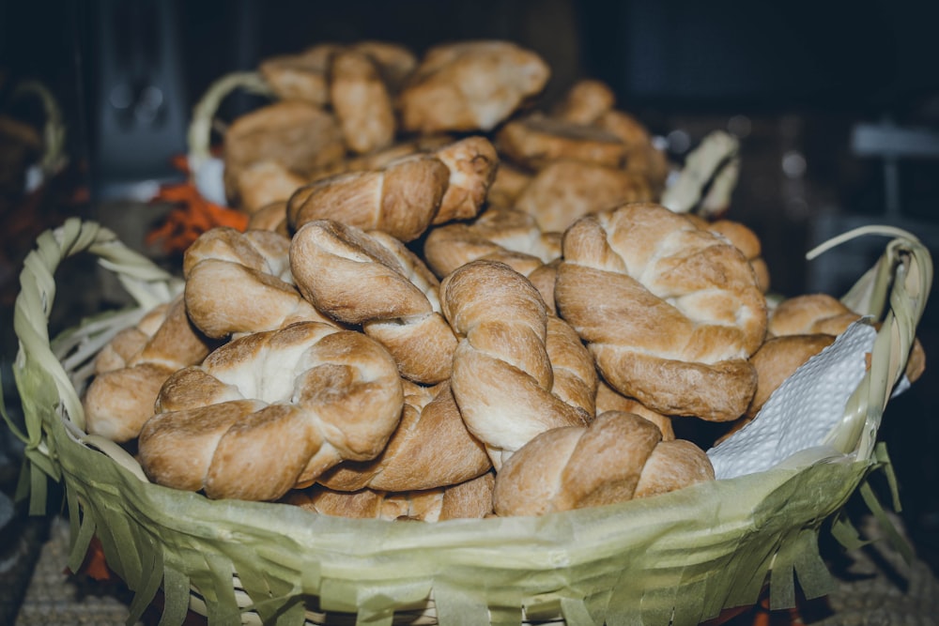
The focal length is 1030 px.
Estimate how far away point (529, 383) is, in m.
0.450
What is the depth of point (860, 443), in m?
0.455
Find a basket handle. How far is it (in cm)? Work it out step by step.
Position in the image: (896, 330)
Endpoints: (860, 456), (900, 229)
Apparent size = sqrt((900 - 860)^2 + (456 - 229)^2) = 230 px
Actual size ≈ 10.5 cm
Depth = focal length * actual size / apparent size = 1030 * 10.5 / 230 = 47.0 cm
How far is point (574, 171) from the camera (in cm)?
67.9
